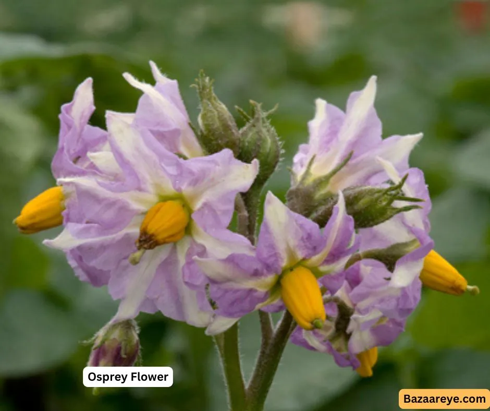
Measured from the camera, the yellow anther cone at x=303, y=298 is seventeen centimetres away.
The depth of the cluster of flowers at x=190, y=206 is eighteen centimetres.
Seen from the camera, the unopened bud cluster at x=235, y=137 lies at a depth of nineteen centimetres.
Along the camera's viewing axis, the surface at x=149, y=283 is eighteen centimetres out.
